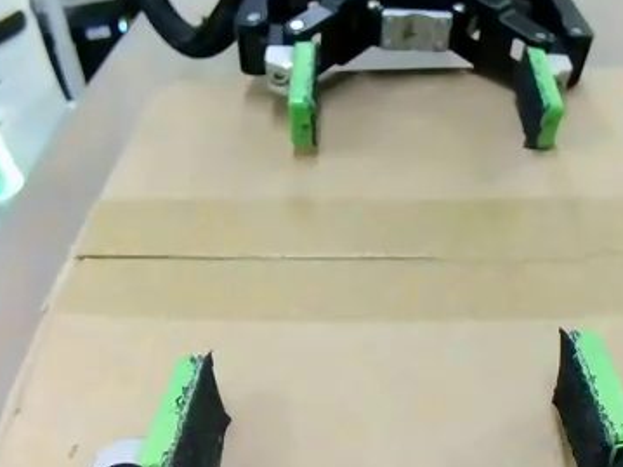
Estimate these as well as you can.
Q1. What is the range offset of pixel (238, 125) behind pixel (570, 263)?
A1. 0.079 metres.

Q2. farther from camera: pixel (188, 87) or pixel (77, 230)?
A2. Pixel (77, 230).

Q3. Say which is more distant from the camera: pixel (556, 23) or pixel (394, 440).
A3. Pixel (556, 23).

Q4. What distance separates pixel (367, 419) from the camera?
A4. 0.140 metres.

